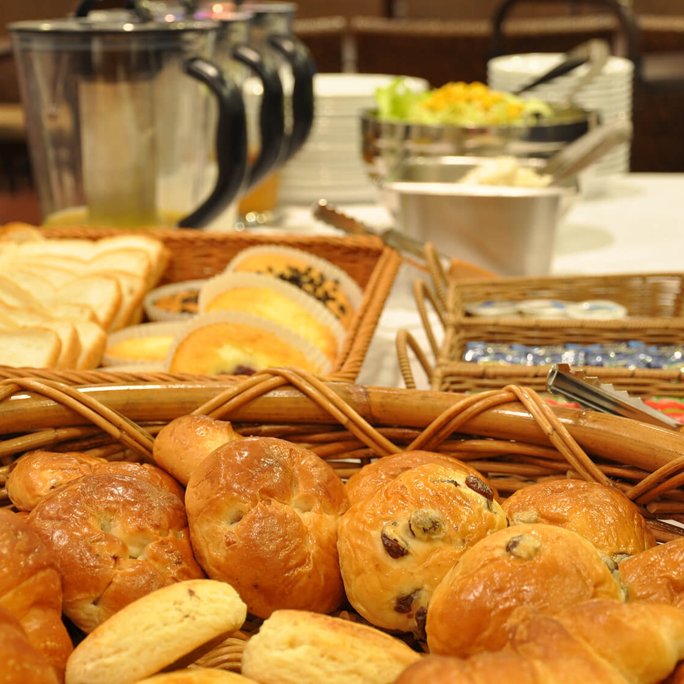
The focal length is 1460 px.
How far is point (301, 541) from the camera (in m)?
0.545
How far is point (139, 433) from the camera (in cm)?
61.9
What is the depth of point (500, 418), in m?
0.600
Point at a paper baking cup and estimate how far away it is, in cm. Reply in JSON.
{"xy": [252, 323], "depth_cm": 74.8}
